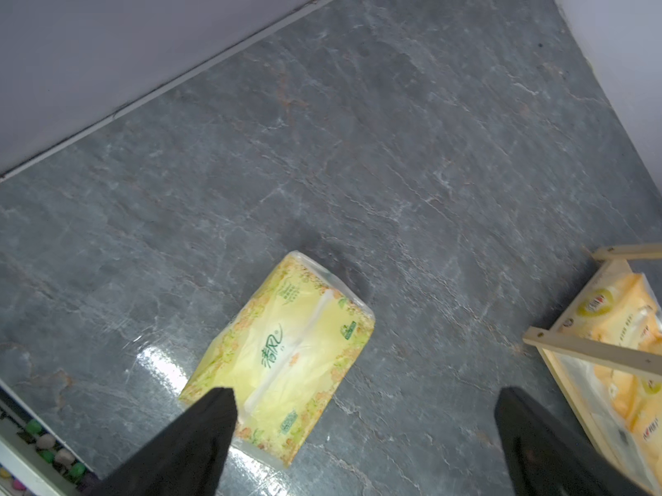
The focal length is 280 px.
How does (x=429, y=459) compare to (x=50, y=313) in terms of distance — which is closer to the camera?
(x=50, y=313)

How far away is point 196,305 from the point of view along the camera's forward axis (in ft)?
0.82

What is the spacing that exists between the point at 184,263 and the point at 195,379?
90mm

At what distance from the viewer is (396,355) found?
0.28m

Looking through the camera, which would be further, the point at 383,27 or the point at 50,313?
the point at 383,27

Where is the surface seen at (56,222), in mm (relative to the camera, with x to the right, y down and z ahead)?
(-210, -18, 239)

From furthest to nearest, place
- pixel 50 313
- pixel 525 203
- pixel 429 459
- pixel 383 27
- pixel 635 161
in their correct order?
pixel 635 161, pixel 525 203, pixel 383 27, pixel 429 459, pixel 50 313

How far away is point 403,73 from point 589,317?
0.32m

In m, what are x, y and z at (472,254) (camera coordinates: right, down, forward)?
(0.164, 0.007, 0.306)

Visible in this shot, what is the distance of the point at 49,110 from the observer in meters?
0.24

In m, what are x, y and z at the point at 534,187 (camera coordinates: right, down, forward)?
(0.263, -0.073, 0.332)

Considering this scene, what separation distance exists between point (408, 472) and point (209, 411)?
0.889 ft

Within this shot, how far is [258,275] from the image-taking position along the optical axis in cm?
26.0

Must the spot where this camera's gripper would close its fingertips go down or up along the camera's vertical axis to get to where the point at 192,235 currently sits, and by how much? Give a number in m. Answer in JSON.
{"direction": "up", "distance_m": 0.060}

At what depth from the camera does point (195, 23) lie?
26.4 cm

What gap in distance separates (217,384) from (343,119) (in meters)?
0.25

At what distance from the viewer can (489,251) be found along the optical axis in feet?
1.02

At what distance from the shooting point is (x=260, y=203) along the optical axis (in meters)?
0.27

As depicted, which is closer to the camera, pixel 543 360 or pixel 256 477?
pixel 256 477

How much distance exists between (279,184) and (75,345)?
19.5cm

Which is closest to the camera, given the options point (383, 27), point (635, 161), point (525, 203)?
point (383, 27)

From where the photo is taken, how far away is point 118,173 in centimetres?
25.2

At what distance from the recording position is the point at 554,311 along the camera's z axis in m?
0.33

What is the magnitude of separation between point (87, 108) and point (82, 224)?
0.09 meters

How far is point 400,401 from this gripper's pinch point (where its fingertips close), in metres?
0.22

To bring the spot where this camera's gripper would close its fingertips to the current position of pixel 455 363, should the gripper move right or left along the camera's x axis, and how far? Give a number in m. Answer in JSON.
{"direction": "right", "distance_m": 0.126}

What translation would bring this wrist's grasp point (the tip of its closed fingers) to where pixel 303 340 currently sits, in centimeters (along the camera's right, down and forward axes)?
(-3.1, 1.9, 13.0)
